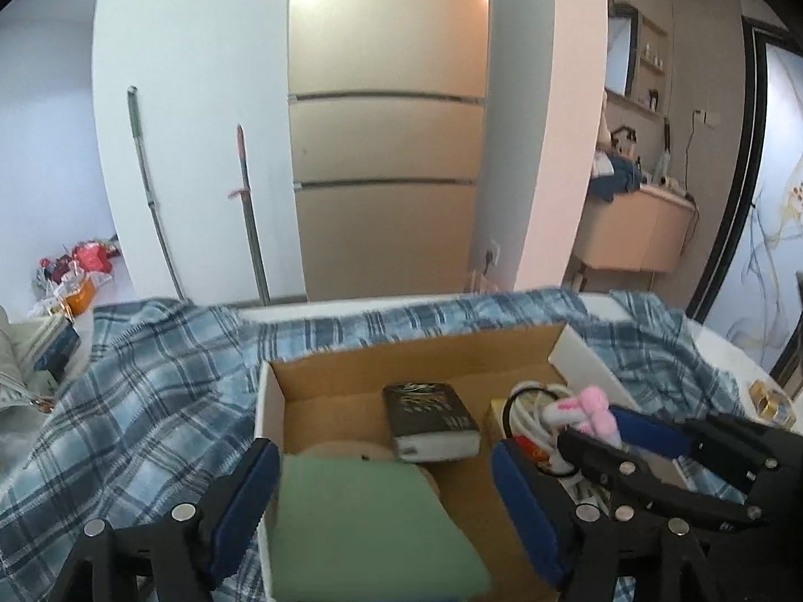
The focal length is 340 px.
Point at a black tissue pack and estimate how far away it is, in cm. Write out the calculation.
Position in the image: (431, 422)
Edge pixels: (388, 427), (470, 415)
Span in the image = √((470 − 388)² + (427 − 415)²) = 83 px
Physical span ≈ 4.6 cm
Depth = focal length × physical span / span in the image = 340 × 4.6 / 83 = 18.8 cm
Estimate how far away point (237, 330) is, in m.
0.296
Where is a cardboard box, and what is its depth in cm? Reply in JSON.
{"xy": [415, 349], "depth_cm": 23.8}
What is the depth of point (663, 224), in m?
1.102
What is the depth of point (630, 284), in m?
1.803
